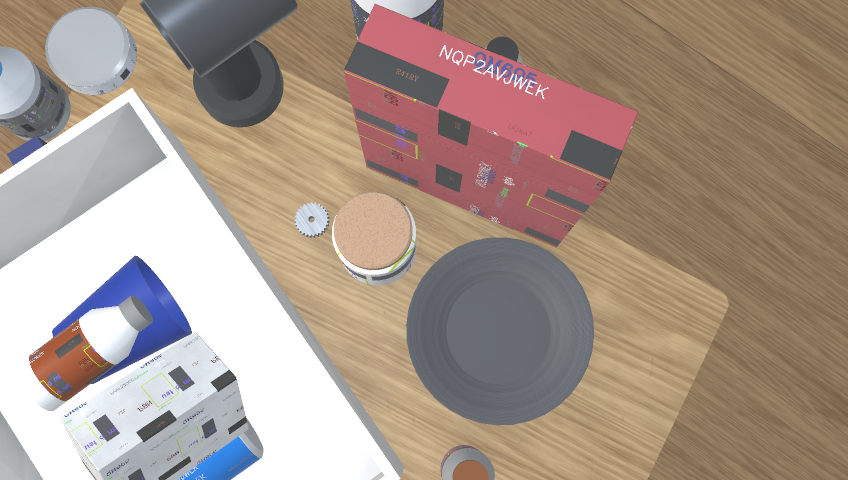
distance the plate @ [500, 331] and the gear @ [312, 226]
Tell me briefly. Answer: 21.4cm
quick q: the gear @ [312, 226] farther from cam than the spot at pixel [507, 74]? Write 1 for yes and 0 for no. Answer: 1
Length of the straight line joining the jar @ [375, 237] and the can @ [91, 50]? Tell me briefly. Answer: It comes to 36.1cm.
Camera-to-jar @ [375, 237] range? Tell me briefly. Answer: The jar @ [375, 237] sits about 90.1cm away.
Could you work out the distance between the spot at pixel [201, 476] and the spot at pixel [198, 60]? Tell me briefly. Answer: ~45.5cm
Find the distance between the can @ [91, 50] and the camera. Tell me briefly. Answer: About 100.5cm.
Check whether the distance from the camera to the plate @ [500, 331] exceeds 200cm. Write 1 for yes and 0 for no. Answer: 0
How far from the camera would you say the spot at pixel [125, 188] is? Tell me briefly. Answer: That's 101.4cm.
